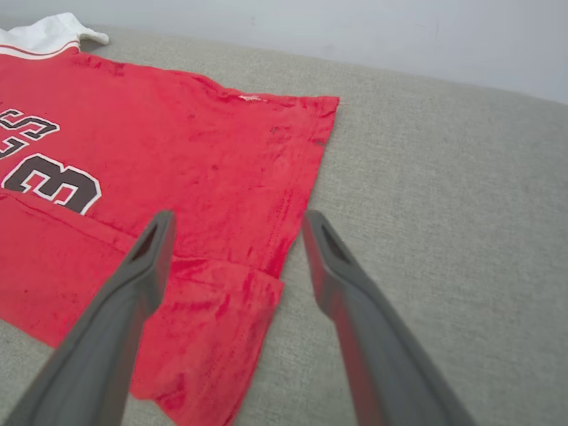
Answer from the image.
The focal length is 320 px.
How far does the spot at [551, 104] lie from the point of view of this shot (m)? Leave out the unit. 0.343
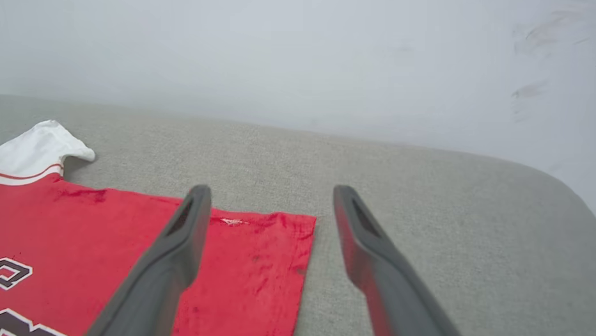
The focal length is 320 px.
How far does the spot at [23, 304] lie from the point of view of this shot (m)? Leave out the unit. 0.216
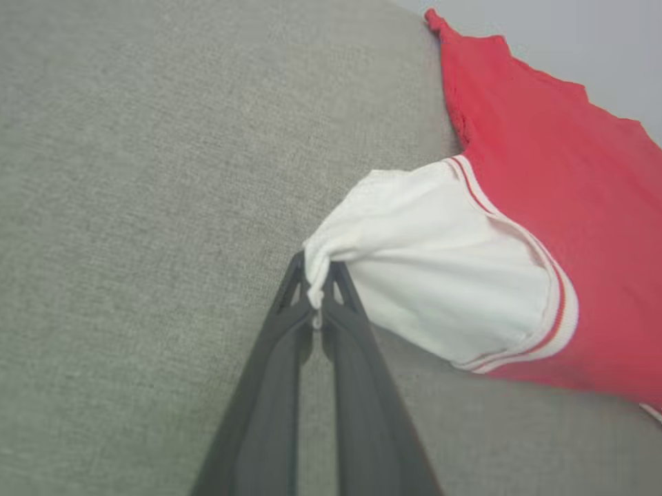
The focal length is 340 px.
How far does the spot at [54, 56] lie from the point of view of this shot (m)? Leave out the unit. 0.180
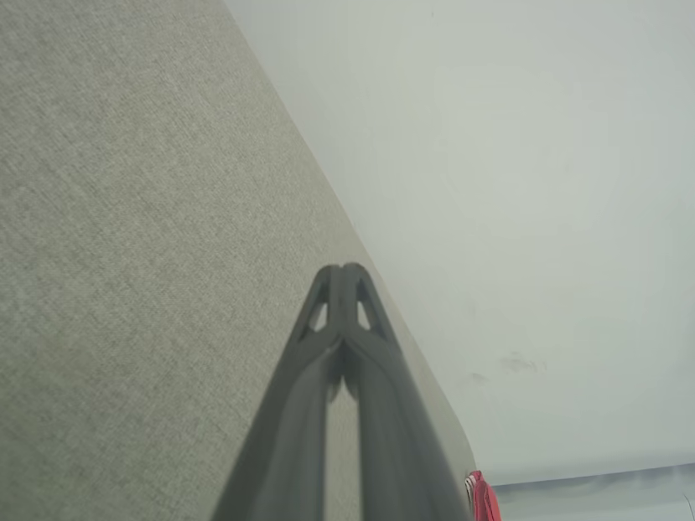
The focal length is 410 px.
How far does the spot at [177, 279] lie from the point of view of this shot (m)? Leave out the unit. 0.204
